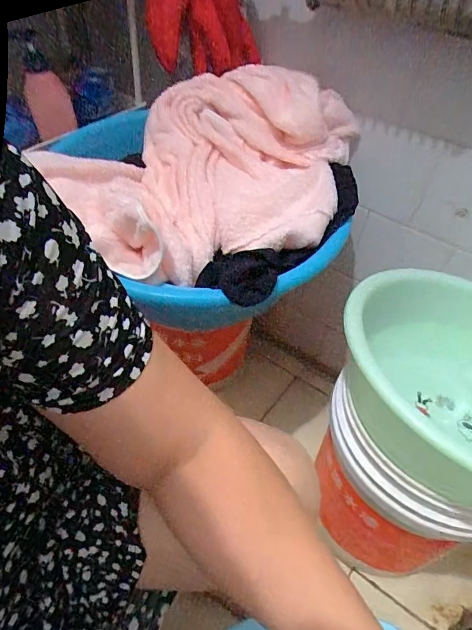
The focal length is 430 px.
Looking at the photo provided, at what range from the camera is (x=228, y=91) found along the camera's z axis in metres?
0.685

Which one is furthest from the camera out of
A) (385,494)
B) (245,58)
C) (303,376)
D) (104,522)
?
(303,376)

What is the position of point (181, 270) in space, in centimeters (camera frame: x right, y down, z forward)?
(-7.1, -5.9, 56.1)

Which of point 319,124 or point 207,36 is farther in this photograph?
point 207,36

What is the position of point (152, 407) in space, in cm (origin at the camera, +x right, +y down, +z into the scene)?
(-5.5, 6.1, 28.3)

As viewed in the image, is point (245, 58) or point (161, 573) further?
point (245, 58)

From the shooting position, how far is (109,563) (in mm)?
375

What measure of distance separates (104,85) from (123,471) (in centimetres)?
75.0

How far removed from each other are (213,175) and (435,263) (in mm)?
405

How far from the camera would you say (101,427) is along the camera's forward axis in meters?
0.279

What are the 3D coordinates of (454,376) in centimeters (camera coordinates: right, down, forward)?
(34.0, 9.5, 66.5)

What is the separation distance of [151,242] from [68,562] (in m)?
0.343

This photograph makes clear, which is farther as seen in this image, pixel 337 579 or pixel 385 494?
pixel 385 494

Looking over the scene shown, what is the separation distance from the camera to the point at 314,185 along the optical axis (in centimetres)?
60.2

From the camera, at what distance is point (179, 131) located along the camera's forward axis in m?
0.680

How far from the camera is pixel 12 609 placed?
0.343m

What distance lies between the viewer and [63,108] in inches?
28.90

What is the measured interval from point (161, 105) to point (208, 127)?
0.093 m

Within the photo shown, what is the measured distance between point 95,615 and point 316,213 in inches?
20.15

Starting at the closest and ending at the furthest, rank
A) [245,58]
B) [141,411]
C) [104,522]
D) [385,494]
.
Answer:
[141,411] < [104,522] < [385,494] < [245,58]

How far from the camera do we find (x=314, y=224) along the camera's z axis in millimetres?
568

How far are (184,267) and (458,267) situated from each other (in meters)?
0.466

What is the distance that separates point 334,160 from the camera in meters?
0.681
